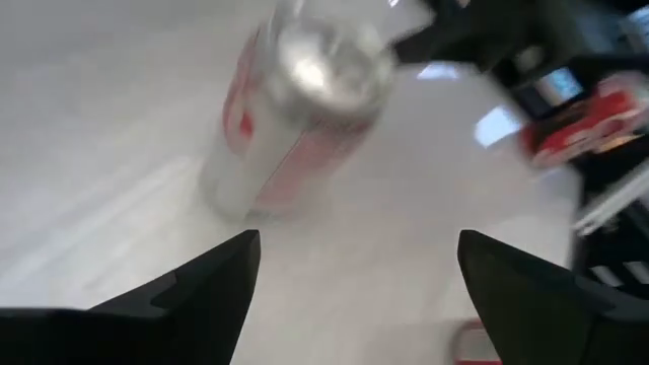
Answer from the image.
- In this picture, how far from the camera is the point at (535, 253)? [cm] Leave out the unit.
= 35.0
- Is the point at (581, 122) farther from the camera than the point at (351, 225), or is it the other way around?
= point at (581, 122)
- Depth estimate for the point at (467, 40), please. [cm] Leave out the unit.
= 17.3
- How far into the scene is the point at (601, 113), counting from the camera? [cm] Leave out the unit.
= 35.0
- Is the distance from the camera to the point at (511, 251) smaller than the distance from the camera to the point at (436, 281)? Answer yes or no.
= yes
